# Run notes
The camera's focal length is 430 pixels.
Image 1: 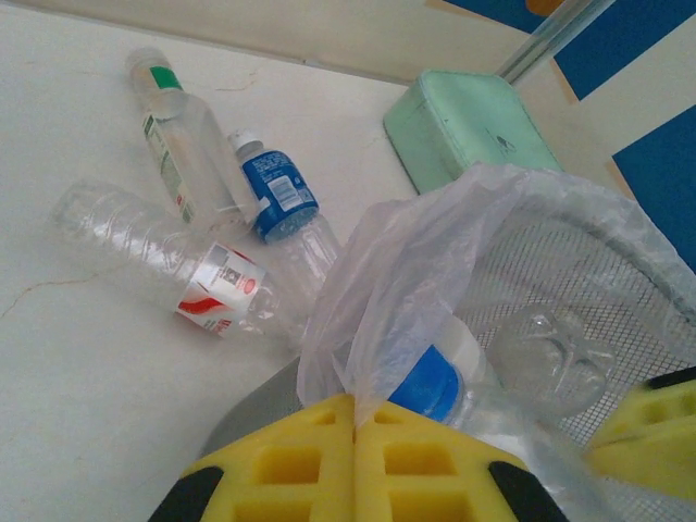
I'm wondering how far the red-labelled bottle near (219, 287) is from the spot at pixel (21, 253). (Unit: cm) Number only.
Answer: 15.3
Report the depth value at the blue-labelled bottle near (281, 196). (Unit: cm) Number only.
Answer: 39.8
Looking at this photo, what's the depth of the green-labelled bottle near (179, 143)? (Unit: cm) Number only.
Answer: 37.7
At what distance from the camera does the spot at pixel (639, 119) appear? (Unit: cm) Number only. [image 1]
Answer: 65.0
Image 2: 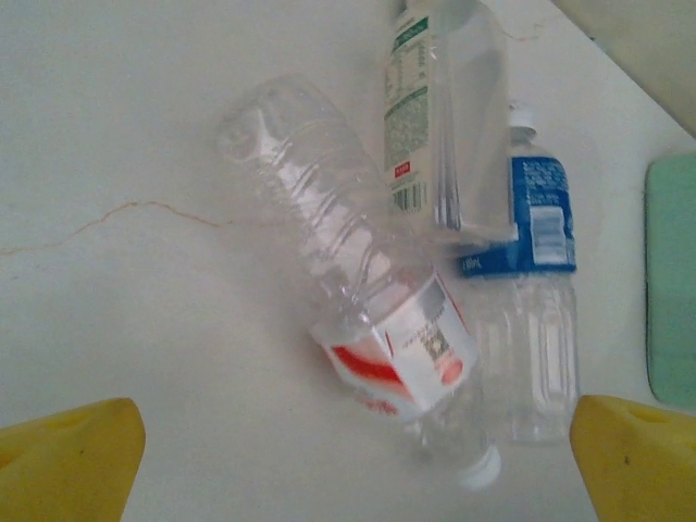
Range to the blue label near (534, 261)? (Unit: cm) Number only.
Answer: 24.1
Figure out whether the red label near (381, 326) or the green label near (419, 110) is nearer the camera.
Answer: red label
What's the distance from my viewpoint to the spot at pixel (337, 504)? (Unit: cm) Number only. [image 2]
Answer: 22.7
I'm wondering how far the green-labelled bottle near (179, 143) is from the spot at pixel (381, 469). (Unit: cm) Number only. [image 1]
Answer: 37.5
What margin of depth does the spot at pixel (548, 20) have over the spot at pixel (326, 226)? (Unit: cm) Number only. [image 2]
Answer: 19.2
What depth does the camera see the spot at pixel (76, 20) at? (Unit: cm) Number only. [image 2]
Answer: 18.3
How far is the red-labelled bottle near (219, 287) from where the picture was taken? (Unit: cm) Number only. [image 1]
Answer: 33.0
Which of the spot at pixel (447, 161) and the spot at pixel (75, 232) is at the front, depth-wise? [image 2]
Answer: spot at pixel (75, 232)
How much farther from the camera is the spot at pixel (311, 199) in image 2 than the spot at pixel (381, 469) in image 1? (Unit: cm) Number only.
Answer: 11.2
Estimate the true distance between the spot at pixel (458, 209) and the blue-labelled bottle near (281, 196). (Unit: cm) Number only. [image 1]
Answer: 30.1
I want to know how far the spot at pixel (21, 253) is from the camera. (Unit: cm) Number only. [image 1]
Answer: 32.4
